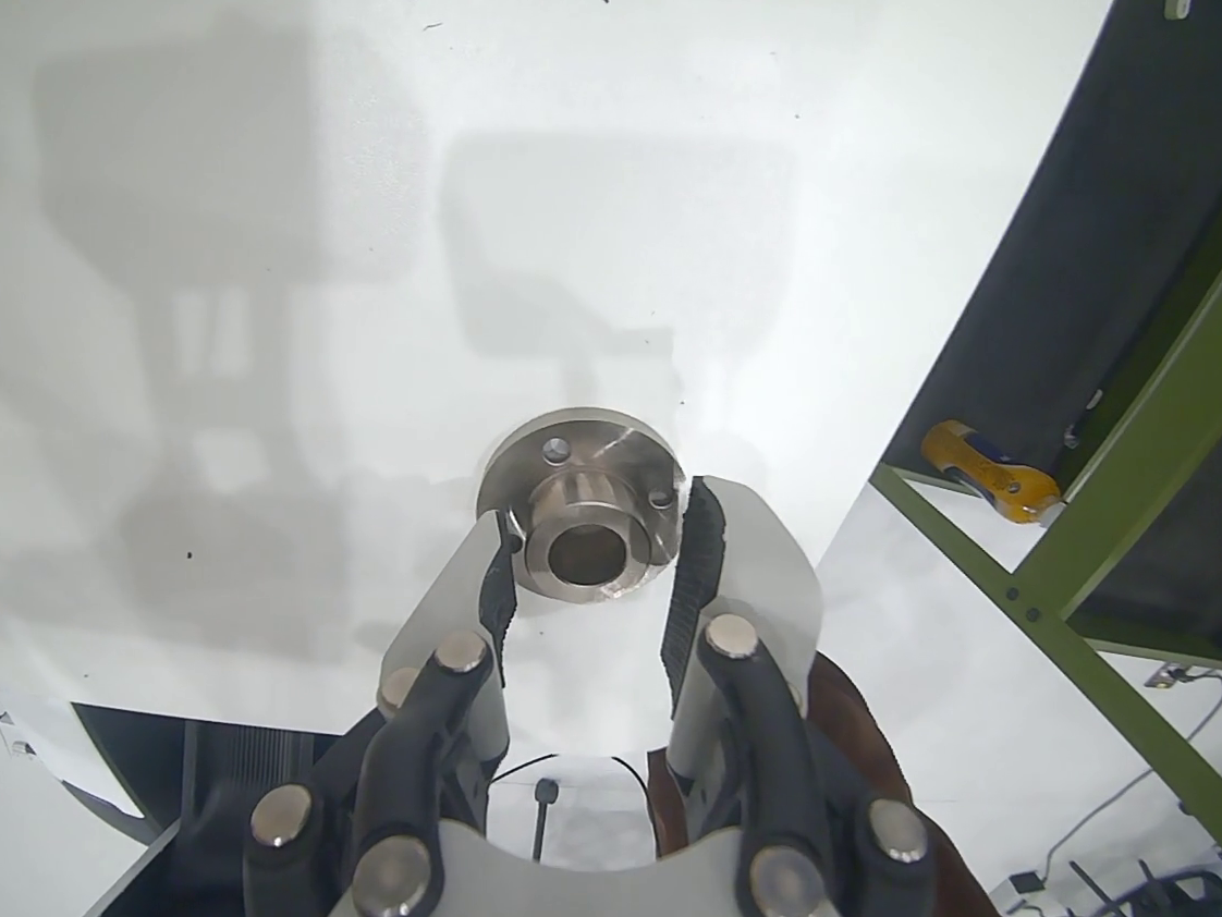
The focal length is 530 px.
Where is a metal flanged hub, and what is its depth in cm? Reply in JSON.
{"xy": [590, 549], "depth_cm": 11.5}
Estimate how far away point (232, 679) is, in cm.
17.3
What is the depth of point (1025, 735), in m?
1.285
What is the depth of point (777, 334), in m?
0.120
